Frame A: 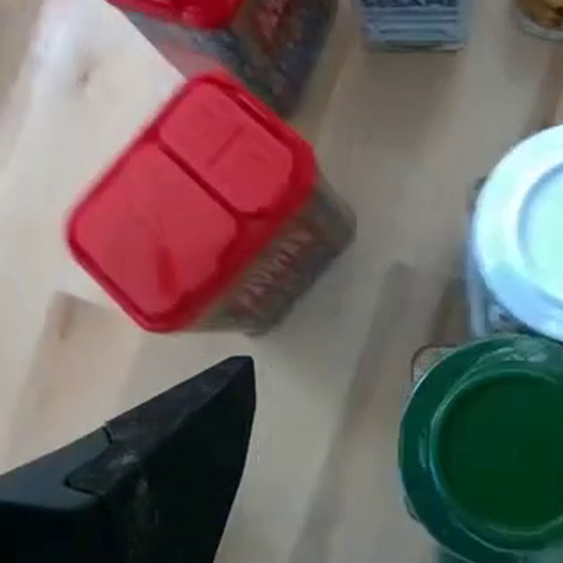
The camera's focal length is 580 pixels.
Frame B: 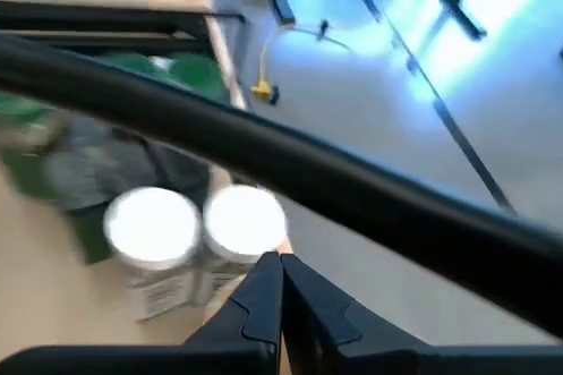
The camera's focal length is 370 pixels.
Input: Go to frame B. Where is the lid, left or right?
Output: Left
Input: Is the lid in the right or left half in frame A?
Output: Left
